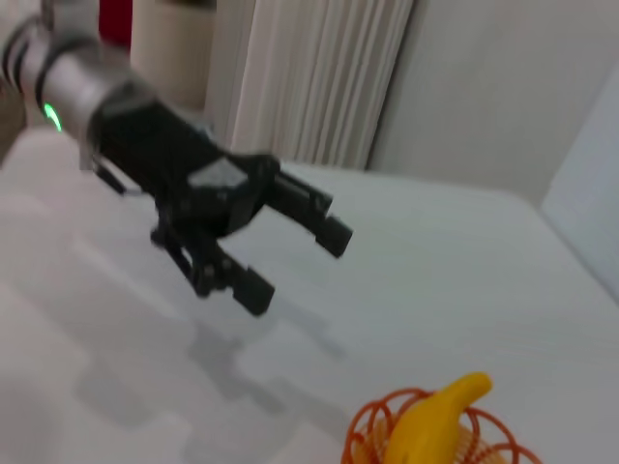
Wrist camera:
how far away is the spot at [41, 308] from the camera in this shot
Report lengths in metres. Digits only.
0.403

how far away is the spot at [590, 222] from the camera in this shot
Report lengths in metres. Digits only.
0.636

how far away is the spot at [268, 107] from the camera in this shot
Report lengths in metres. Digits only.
1.820

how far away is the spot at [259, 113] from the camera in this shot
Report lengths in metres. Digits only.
1.827

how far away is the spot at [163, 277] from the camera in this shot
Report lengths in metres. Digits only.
0.456

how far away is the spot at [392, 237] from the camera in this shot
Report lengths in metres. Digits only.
0.581

